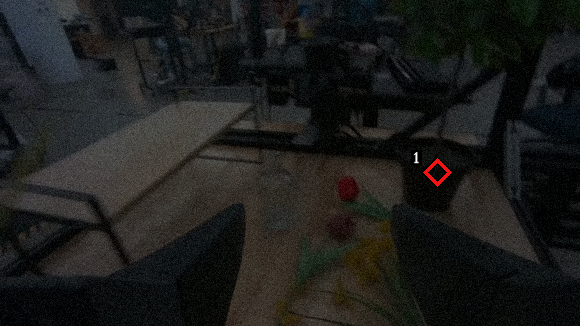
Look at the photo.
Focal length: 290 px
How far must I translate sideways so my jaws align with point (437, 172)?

21.5 cm to the right

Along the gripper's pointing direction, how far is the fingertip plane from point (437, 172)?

33.0 cm

